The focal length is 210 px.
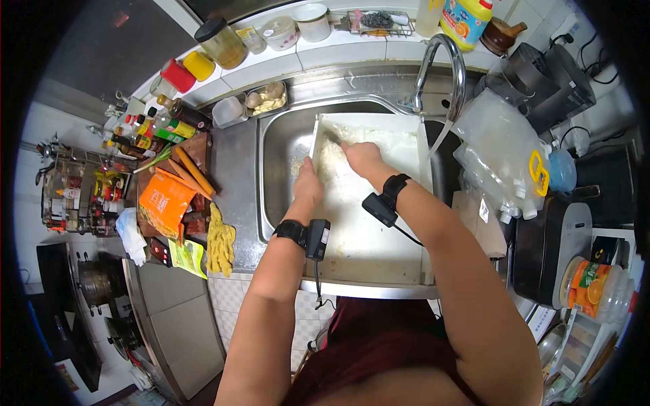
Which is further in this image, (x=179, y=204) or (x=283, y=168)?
(x=283, y=168)

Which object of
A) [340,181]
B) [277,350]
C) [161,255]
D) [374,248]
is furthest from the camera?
[161,255]

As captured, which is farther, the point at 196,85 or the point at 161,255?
the point at 161,255

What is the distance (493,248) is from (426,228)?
0.336 m

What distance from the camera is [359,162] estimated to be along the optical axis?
1.500ft

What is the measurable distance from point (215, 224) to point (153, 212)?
0.299 metres

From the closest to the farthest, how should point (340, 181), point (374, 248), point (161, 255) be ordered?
point (374, 248) < point (340, 181) < point (161, 255)

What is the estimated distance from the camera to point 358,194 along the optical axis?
54.7 centimetres

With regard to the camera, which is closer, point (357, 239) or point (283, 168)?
point (357, 239)

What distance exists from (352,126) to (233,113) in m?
0.371

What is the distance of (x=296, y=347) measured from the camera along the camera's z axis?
0.322 m

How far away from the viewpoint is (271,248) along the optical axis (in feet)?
1.093

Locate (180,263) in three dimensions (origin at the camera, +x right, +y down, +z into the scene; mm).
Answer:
(-569, 207, 608)

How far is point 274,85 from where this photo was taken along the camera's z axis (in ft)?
1.677

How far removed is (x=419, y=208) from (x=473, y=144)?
0.206 metres

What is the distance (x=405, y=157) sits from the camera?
21.81 inches

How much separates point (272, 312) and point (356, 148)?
38.0 cm

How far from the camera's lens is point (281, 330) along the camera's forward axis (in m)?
0.246

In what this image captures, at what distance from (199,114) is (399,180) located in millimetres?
666

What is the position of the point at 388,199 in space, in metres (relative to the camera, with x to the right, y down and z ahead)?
(0.105, -0.016, 0.386)

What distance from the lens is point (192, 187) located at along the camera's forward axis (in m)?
0.561

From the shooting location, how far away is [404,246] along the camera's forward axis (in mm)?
484

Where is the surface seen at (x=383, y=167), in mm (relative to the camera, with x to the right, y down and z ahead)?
(110, -87, 433)
